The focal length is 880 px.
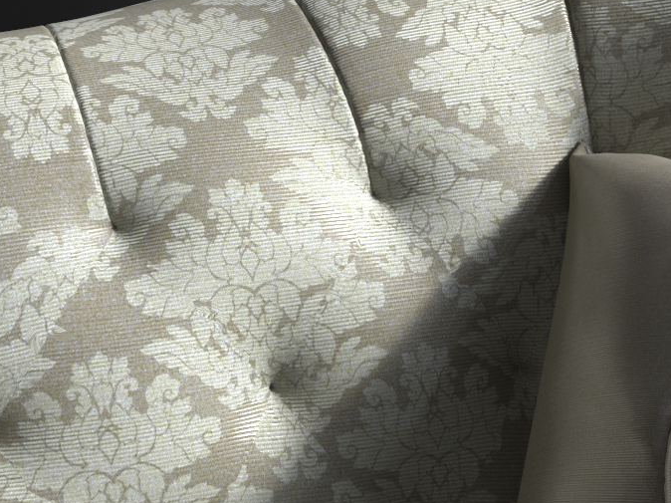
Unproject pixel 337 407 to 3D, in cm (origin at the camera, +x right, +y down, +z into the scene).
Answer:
(0, 12, 68)

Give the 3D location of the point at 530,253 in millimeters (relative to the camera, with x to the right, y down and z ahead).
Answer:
(157, 2, 730)

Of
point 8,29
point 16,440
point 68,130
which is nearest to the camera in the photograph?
point 16,440

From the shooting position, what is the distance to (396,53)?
739 millimetres

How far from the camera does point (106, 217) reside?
67cm

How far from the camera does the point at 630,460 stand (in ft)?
1.55

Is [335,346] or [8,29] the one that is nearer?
[335,346]

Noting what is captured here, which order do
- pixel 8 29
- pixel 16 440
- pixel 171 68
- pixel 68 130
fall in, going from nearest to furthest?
1. pixel 16 440
2. pixel 68 130
3. pixel 171 68
4. pixel 8 29

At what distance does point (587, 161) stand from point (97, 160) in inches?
15.1

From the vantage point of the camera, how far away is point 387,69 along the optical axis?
2.41 feet

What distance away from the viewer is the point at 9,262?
0.62 m

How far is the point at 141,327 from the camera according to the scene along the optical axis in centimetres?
64

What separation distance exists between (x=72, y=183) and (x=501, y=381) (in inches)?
14.8

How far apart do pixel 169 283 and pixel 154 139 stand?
12cm

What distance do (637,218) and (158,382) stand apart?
1.15 feet

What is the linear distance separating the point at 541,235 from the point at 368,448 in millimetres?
223

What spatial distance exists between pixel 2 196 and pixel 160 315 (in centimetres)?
15

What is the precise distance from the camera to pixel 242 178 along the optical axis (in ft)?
2.26

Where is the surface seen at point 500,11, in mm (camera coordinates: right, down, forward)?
(140, -204, 768)

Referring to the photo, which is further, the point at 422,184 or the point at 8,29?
the point at 8,29

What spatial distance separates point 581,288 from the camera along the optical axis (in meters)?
0.60

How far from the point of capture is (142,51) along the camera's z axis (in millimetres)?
737

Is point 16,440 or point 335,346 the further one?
point 335,346
